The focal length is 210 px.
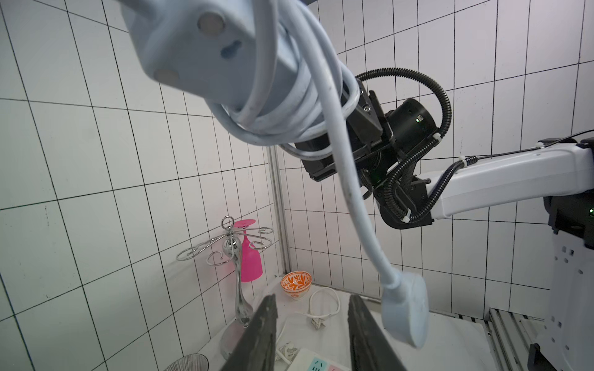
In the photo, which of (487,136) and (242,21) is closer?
(242,21)

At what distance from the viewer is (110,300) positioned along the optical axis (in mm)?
432

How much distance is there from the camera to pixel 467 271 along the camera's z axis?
0.61 meters

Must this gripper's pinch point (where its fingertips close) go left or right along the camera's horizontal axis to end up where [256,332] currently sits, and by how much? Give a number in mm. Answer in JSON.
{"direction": "left", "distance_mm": 18}

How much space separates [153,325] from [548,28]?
3.515ft

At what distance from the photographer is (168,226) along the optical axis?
534 mm

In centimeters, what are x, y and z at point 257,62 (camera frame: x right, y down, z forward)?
(-1.8, -4.3, 7.7)

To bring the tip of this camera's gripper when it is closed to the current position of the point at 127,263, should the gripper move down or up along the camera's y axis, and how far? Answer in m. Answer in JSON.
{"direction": "down", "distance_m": 0.108}

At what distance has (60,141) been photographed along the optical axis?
37.7 cm

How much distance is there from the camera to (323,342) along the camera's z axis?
56.0 cm

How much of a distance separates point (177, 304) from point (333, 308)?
452 millimetres

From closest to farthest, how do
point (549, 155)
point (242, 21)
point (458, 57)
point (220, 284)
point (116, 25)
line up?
1. point (242, 21)
2. point (549, 155)
3. point (116, 25)
4. point (458, 57)
5. point (220, 284)

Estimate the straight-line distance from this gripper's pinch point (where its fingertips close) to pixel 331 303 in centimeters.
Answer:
68.1

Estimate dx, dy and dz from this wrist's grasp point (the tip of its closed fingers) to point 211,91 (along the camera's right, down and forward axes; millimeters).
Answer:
(-45, -92, 2)

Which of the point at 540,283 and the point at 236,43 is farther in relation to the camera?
the point at 540,283

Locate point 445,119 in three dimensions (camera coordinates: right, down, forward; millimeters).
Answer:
(171, -78, 258)

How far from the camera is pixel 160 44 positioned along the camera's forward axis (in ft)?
0.23

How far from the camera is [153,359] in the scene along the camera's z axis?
1.635 feet

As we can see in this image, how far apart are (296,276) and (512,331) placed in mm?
619

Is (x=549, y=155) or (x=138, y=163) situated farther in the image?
(x=138, y=163)

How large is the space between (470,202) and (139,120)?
2.159 ft

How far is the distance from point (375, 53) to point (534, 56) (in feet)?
1.13

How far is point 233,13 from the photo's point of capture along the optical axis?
71 millimetres

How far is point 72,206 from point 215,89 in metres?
0.50

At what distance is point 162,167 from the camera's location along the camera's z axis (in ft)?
1.72

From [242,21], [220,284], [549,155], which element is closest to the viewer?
[242,21]

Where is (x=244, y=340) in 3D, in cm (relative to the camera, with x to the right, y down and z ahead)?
(-2.1, 4.8, 6.9)
